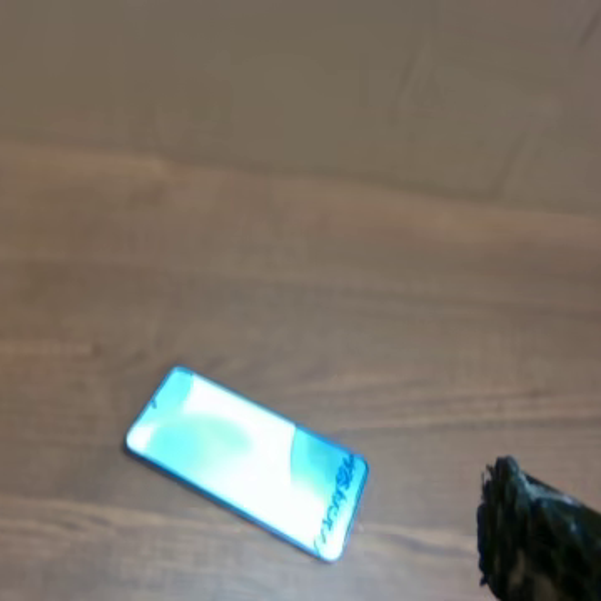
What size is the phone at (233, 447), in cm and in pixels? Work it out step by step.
True size ≈ 15.8 cm
Endpoints: (150, 402), (354, 515)
Size in pixels = √((354 - 150)² + (515 - 402)²) = 233 px
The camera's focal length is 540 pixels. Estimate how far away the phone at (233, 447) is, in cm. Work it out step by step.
Depth = focal length × true size / size in pixels = 540 × 15.8 / 233 = 36.6 cm
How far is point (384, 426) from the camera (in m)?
0.407
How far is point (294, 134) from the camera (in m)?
0.565
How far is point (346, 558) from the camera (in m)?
0.343
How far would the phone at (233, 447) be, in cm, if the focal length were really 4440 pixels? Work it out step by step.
Depth = focal length × true size / size in pixels = 4440 × 15.8 / 233 = 301.1 cm
